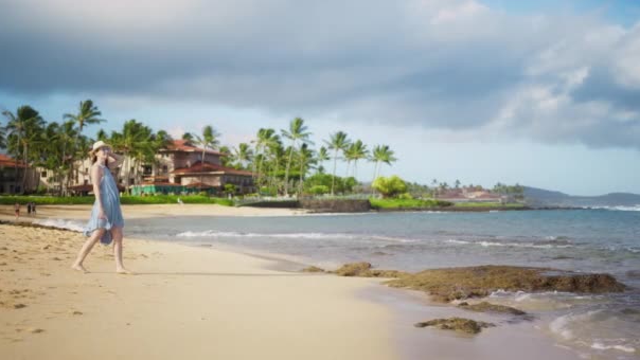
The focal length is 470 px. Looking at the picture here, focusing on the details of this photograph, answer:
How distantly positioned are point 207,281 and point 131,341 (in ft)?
13.4

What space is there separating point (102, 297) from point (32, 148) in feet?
268

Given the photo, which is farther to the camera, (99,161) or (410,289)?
(410,289)

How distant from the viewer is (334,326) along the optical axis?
5715 millimetres

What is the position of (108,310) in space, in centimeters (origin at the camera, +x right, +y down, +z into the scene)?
(-244, 151, 546)

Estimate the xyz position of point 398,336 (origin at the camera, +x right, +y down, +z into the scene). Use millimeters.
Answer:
(912, 1807, 5472)

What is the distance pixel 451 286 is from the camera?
9.13 m

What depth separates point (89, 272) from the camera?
26.5 feet

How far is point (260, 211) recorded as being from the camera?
6353cm

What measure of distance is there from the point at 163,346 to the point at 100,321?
3.50ft

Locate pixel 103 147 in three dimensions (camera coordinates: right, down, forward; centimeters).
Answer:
(-354, -53, 775)

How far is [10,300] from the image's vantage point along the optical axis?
5457mm

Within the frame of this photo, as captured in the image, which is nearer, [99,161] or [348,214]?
[99,161]

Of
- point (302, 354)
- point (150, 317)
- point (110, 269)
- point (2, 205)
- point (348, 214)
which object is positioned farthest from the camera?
point (348, 214)

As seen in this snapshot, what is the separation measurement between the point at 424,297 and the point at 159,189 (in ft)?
242

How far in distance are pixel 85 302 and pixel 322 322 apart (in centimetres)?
291

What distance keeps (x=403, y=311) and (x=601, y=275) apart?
5230 millimetres

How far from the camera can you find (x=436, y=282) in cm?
959

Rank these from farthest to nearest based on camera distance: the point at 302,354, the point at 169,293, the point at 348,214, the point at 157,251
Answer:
the point at 348,214
the point at 157,251
the point at 169,293
the point at 302,354

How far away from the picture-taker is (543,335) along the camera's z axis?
5.93m

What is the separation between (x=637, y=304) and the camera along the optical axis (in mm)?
7914

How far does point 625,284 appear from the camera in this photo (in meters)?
10.1

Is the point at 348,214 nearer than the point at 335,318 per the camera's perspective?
No
